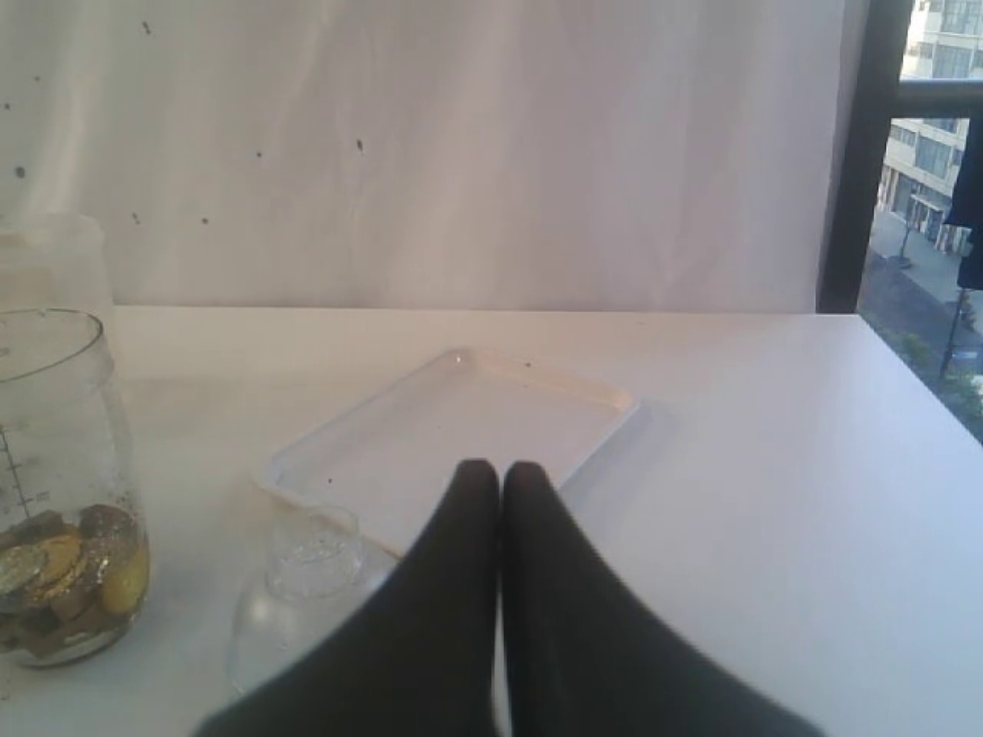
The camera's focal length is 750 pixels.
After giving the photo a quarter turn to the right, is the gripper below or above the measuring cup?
below

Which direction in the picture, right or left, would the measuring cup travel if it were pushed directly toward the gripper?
right

